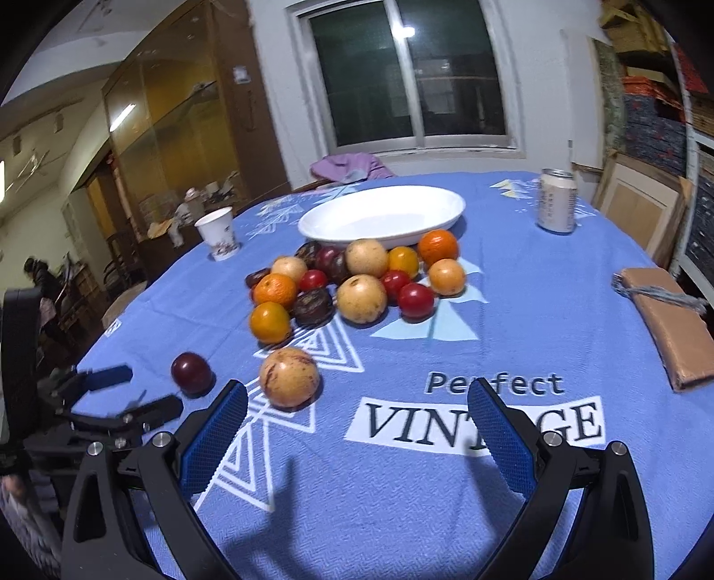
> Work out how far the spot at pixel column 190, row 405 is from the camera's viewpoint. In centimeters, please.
20 centimetres
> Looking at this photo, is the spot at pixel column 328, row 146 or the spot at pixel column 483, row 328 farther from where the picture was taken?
the spot at pixel column 328, row 146
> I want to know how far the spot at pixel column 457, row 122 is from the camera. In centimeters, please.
121 centimetres
